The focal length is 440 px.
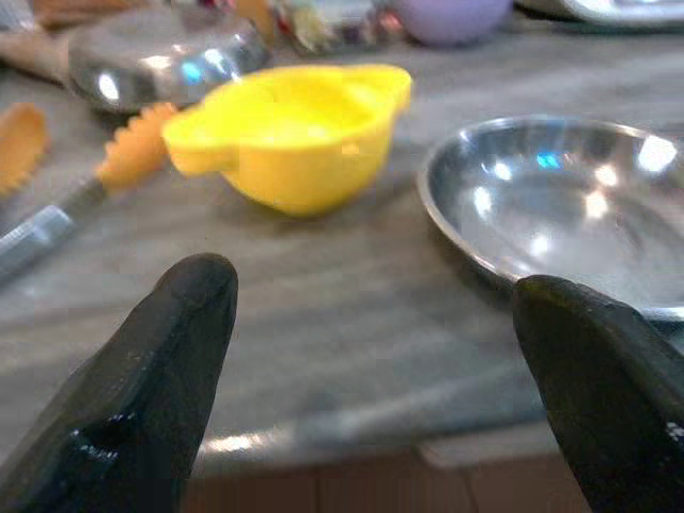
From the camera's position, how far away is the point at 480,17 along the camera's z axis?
42.1 cm

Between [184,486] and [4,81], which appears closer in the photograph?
[184,486]

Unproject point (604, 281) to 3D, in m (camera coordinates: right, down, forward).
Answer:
(0.117, 0.012, 0.193)

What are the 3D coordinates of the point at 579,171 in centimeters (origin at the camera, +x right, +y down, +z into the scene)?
(13.2, -4.7, 24.2)

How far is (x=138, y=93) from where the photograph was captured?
31.2 cm

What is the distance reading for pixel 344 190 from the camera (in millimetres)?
223

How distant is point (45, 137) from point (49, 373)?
0.221 metres

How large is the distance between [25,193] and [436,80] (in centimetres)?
32.3

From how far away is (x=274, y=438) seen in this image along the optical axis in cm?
15.0

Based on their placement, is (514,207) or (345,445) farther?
(514,207)

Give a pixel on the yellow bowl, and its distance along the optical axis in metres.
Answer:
[294,127], 0.277 metres

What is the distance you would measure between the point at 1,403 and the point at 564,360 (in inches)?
7.75

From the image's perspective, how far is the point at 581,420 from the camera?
0.075 m

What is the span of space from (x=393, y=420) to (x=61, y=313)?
157 mm

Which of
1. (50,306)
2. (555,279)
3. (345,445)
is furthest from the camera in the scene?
(50,306)

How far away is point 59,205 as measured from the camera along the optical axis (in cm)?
23.2

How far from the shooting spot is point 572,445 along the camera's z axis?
78 millimetres

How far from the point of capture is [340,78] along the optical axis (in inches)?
10.39
